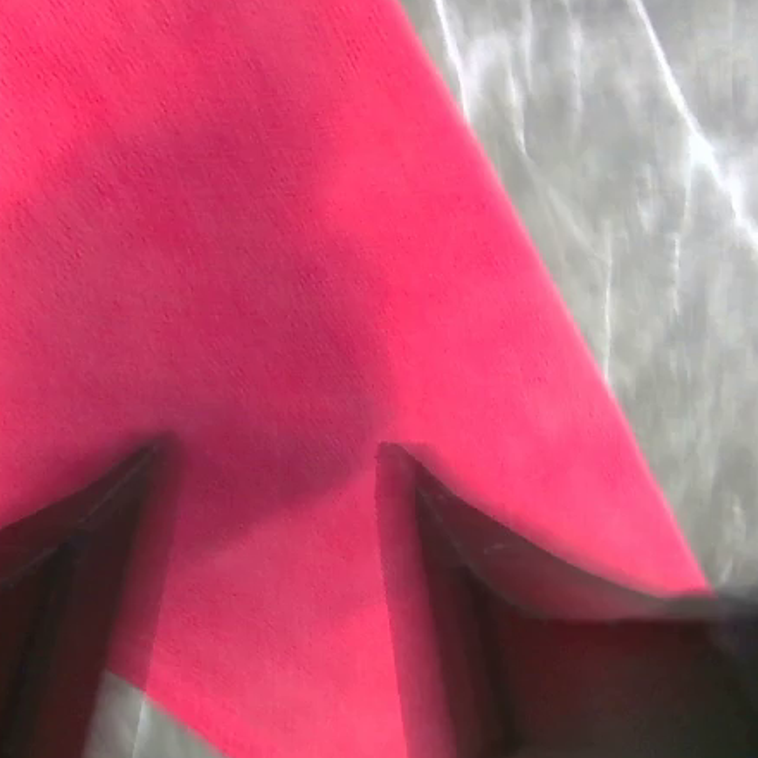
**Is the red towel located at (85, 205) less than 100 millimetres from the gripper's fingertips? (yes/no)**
Yes

